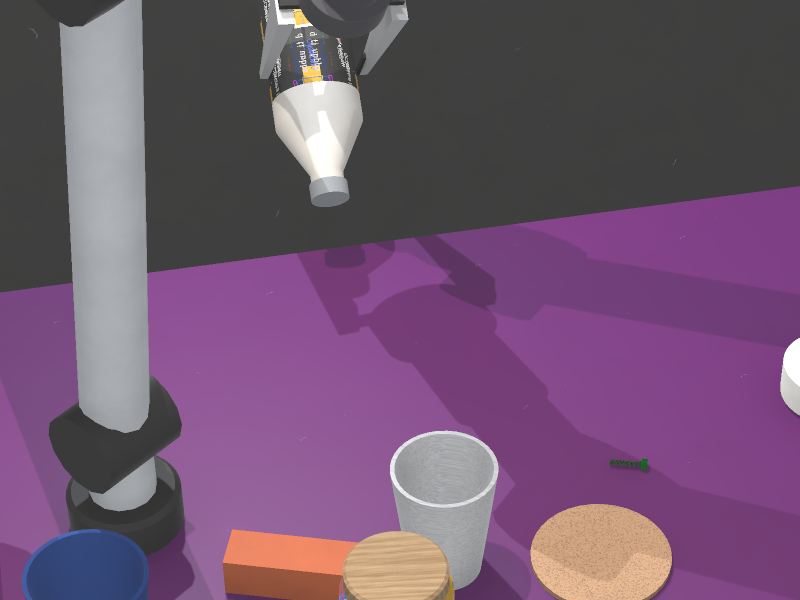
Input: What distance is the block located at (x=284, y=566) from the camera at, in meters? Reply in plain English.
Output: 1.58 m.
Input: Tell me the distance from the camera to the bottle located at (x=316, y=105). Give it in meters. Reply in plain English.
Output: Somewhere near 1.80 m.
Input: Find the distance between the bottle located at (x=316, y=105) and the cup located at (x=447, y=481). Give it in meters. Reply in plain English.
Output: Estimated: 0.35 m.
Input: Does the spot at pixel (x=569, y=261) sit beyond the 1.5 m mark from the camera?
Output: yep
Input: What's the as-the-crow-flies distance from the block located at (x=284, y=566) to the coaster located at (x=600, y=554), in meters? Reply in plain English.
Output: Roughly 0.22 m.
Input: Who's farther from the camera here, the coaster located at (x=600, y=554) or the spot at pixel (x=287, y=163)? Reply in plain English.
Output: The spot at pixel (x=287, y=163) is the farther one.
Input: How far is the spot at pixel (x=606, y=476) from where the picture was taken, in meters? Reply in plain English.
Output: Estimated at 1.68 m.
